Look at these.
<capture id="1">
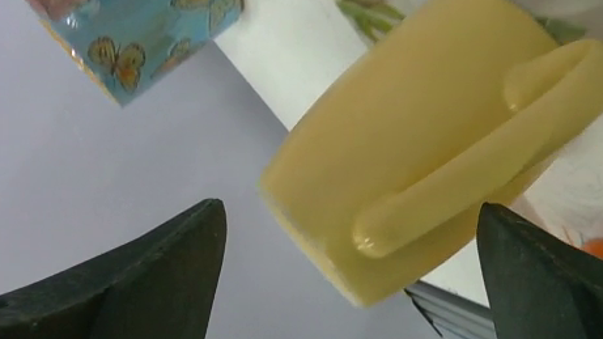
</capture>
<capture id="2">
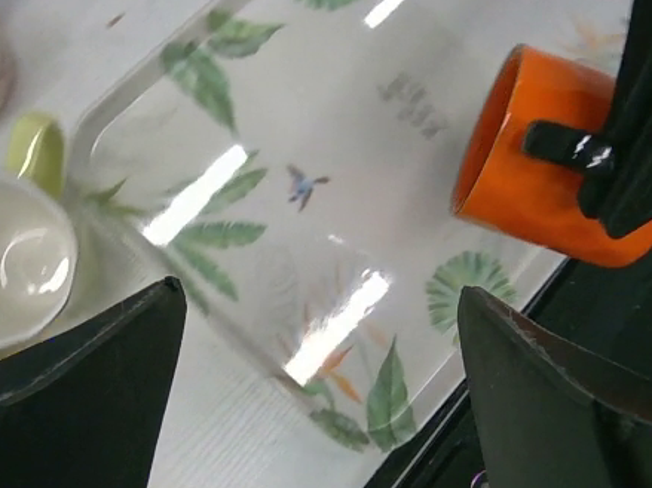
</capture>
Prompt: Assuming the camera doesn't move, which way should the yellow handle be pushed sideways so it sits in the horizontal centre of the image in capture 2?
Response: Right.

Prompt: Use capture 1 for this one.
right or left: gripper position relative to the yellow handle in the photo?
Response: Left.

